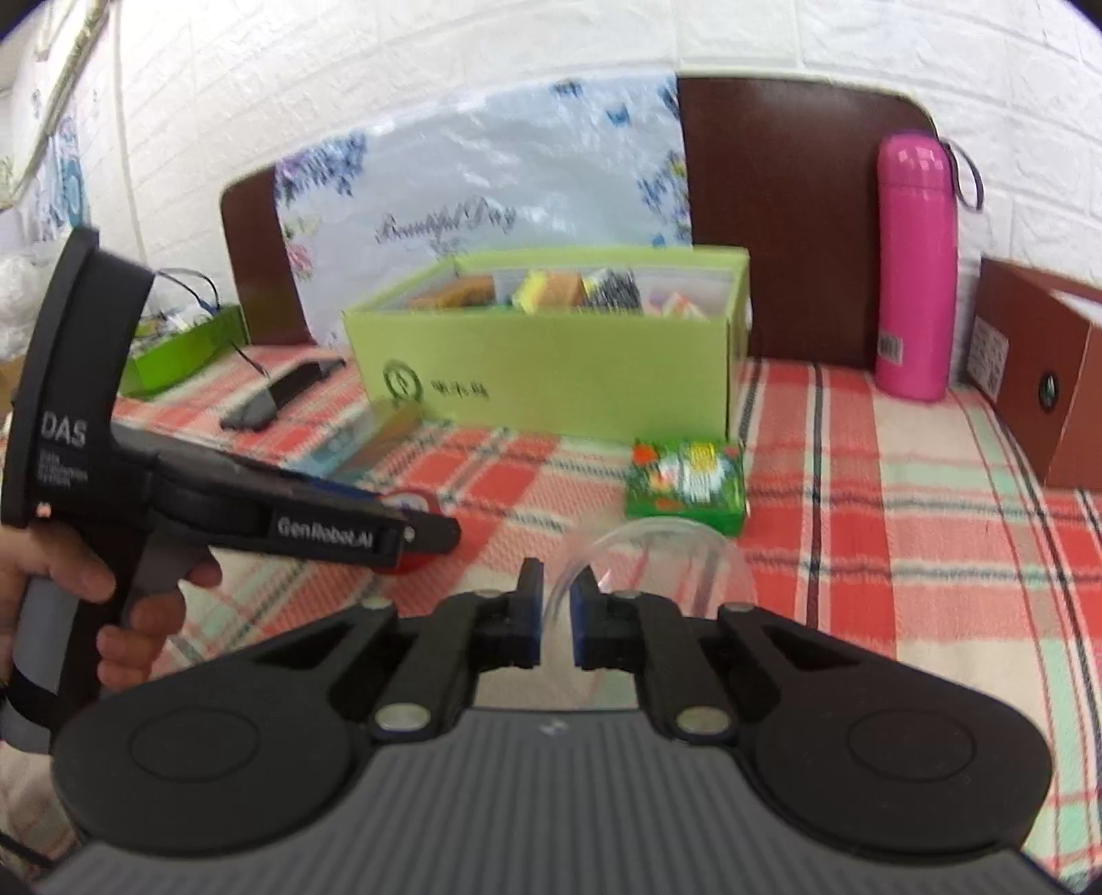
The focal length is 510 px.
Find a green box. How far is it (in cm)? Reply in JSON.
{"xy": [591, 374], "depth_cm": 29.6}
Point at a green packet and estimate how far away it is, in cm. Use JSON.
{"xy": [694, 480], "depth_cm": 25.7}
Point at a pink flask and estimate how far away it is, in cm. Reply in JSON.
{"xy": [916, 169], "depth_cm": 24.2}
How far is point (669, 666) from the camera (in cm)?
7.0
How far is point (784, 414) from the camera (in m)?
0.32
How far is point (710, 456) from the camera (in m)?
0.27
